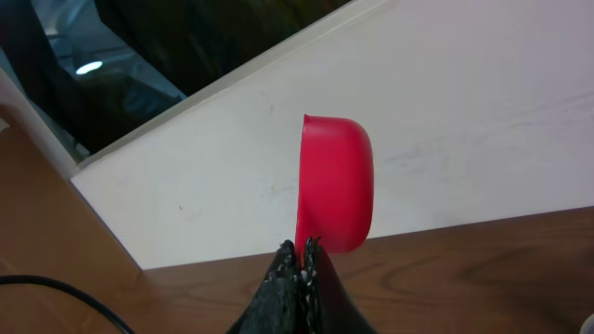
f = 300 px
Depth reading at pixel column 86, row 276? About 841 mm
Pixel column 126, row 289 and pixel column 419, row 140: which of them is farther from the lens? Pixel column 126, row 289
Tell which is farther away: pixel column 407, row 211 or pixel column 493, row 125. Pixel column 407, row 211
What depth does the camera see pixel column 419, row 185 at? About 477 mm
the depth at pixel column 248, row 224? About 671 mm
